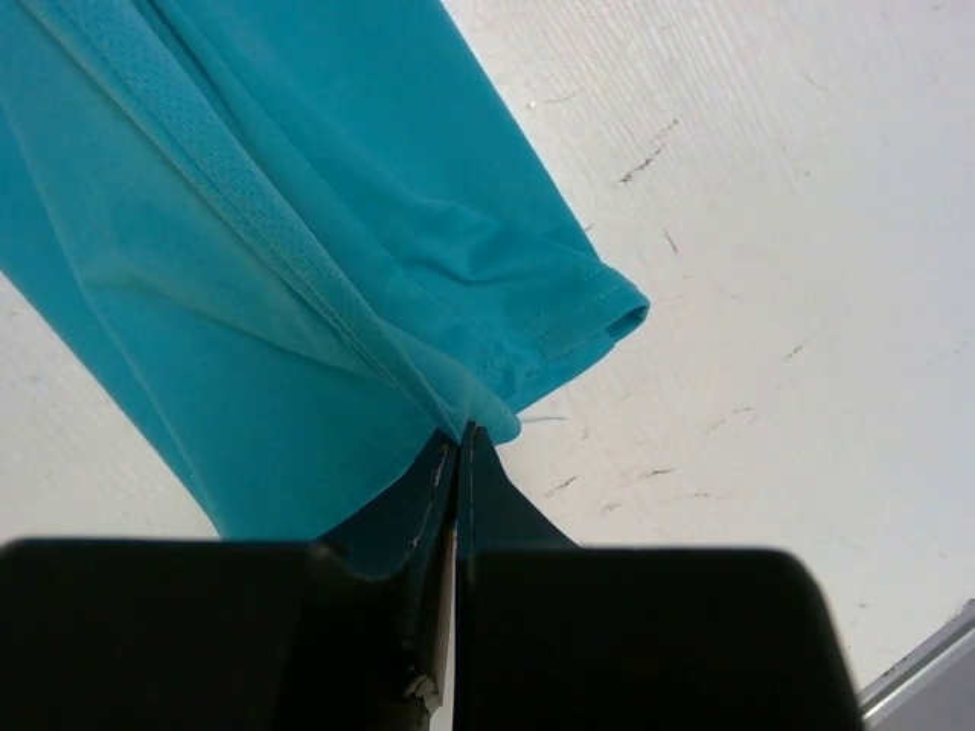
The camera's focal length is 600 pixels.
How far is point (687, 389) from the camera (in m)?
0.255
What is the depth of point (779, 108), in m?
0.241
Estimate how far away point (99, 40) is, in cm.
18.0
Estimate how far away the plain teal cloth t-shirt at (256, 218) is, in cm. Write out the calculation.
Real size ≈ 17.9 cm
Endpoints: (71, 348), (477, 66)
Size in pixels = √((477 - 71)² + (348 - 66)²) = 494 px
Distance from the camera = focal length · real size / size in pixels = 600 · 17.9 / 494 = 21.7 cm
